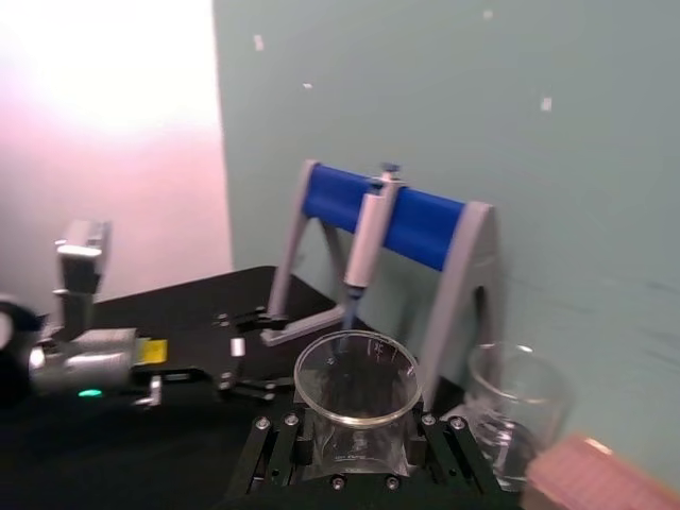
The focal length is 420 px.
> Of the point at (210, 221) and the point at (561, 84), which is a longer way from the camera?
The point at (210, 221)
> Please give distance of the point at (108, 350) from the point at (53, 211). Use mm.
714 millimetres
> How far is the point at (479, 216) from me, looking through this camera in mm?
372 millimetres
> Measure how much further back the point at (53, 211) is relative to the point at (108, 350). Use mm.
547 millimetres
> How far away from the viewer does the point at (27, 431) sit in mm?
464 millimetres
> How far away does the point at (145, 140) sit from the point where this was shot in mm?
964 millimetres
